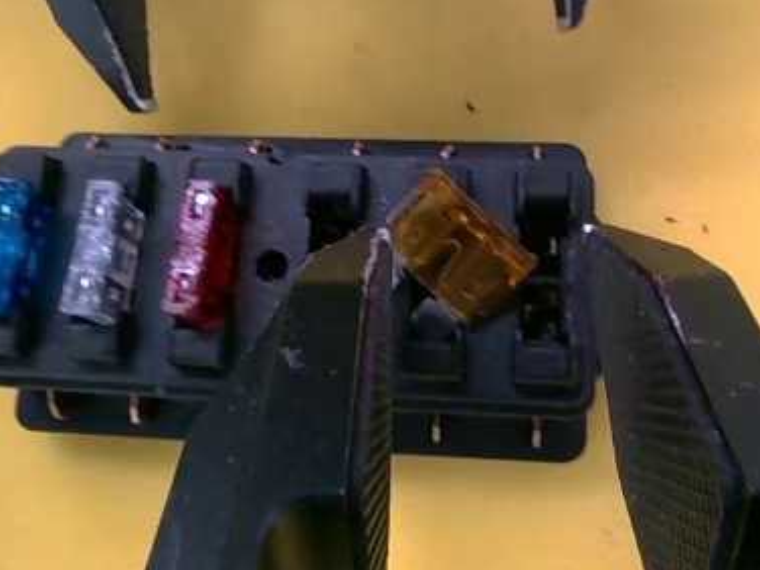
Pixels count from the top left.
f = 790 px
the amber fuse how wide
Approx. 1.4 cm.

camera to the amber fuse distance pls
Approx. 11.1 cm.

Determine the length of the amber fuse.
Approx. 2.0 cm.

